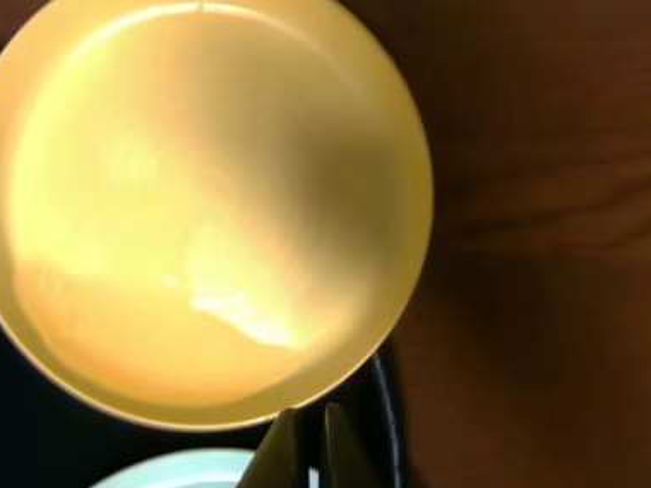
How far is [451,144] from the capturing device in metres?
0.285

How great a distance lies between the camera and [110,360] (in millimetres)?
230

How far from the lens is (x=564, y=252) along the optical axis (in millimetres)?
291

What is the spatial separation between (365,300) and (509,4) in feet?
0.594

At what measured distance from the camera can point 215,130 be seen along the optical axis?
24.5cm

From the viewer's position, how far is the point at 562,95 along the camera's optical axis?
301 millimetres

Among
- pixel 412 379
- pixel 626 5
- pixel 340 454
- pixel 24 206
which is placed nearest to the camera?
pixel 340 454

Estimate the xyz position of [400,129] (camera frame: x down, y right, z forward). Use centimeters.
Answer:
(-5.2, 3.3, 25.3)

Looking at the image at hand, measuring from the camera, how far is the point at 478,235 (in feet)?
0.926

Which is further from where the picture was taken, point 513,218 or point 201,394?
point 513,218

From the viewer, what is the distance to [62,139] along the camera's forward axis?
232 mm

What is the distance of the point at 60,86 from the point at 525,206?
0.744 feet

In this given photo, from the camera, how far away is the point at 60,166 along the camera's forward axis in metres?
0.231

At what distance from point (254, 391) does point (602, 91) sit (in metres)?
0.241

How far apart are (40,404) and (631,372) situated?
285mm

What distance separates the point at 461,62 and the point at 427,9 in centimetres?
3.3

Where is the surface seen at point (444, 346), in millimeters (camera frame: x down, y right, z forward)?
(50, 58, 272)

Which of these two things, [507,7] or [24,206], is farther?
[507,7]

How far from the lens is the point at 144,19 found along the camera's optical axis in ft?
0.773

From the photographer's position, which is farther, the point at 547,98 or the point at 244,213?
the point at 547,98

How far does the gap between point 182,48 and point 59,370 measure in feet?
0.475

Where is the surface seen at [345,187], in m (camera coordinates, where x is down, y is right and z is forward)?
(-0.025, 0.009, 0.252)

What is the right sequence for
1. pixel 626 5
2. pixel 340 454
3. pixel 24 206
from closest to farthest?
pixel 340 454 < pixel 24 206 < pixel 626 5
